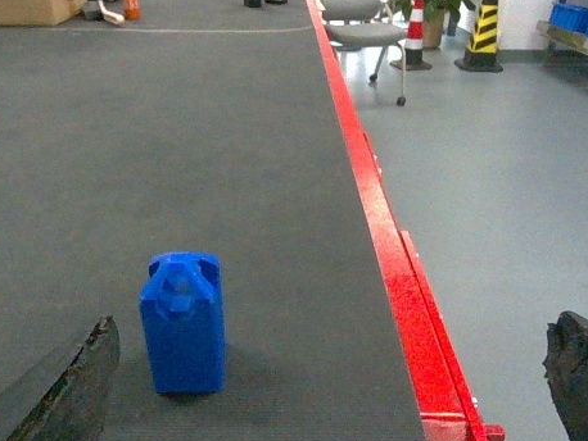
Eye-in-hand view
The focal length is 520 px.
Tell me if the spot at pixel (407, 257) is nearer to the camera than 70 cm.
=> Yes.
